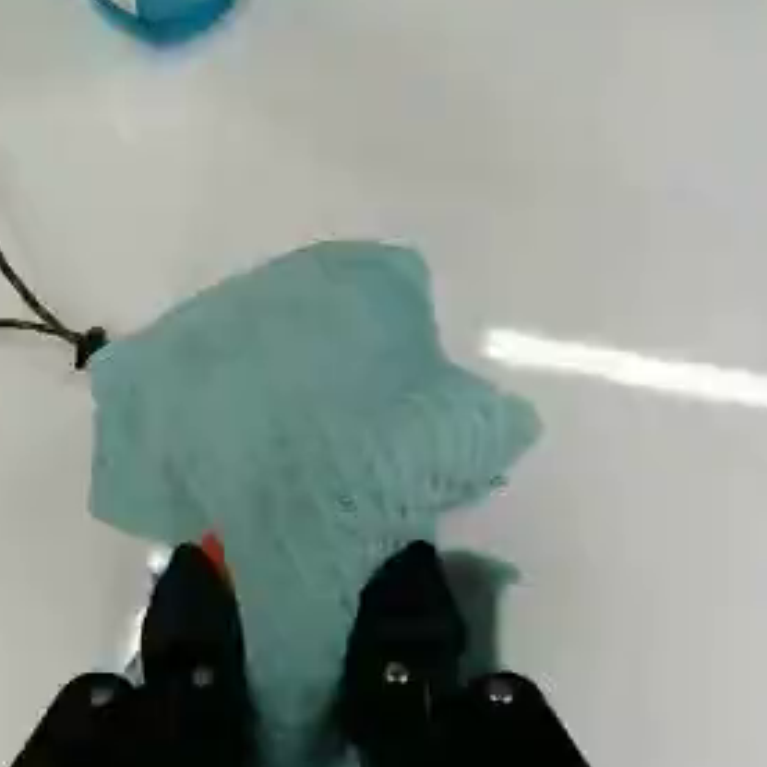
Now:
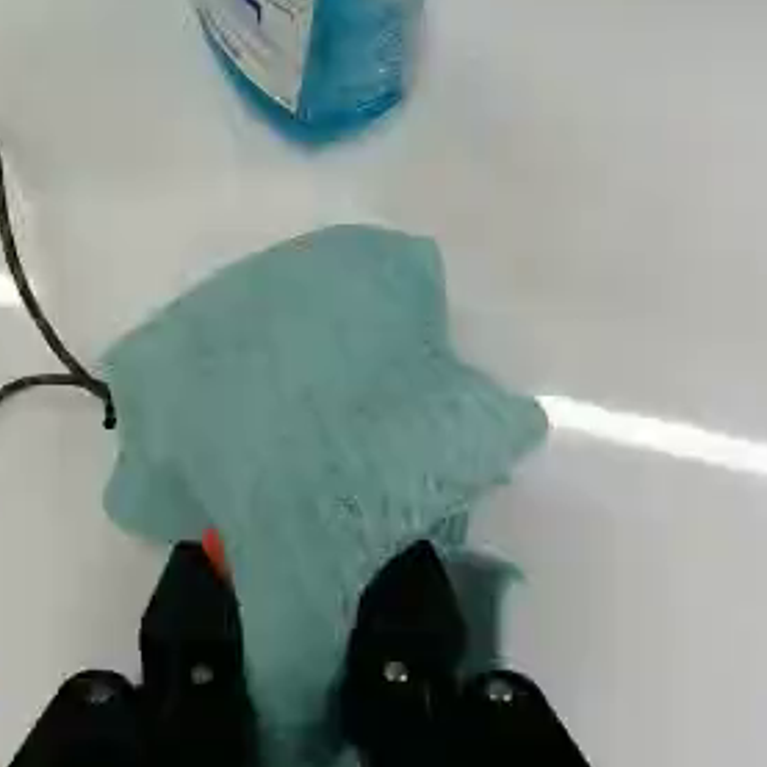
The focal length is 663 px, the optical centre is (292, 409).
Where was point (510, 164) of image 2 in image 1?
[330, 59]
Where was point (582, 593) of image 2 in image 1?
hidden
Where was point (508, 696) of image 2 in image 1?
on the gripper
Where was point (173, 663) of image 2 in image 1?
on the gripper
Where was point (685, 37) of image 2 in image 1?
out of view
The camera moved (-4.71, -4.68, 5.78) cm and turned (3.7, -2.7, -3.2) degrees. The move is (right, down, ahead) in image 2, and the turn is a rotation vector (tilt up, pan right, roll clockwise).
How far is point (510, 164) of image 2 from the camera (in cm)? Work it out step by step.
Same point in image 1: (330, 59)
Lens distortion: small
With the camera's turn undone = (330, 59) rotated by (-3.7, 2.7, 3.2) degrees = (378, 114)
Disparity in x = 378 − 510 = -132 px
Pixels from centre = 378 − 292 = 86 px
Depth = (focal length × move right − pixels from centre × move ahead) ÷ disparity = (663 × (-4.71) − 86 × 5.78) ÷ (-132) = (-3122.73 − 497.08) ÷ (-132) = -3619.81 ÷ (-132) = 27.4 cm
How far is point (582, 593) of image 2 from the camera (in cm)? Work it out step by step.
Same point in image 1: hidden, so can't triangulate
Estimated depth ≈ 22.3 cm
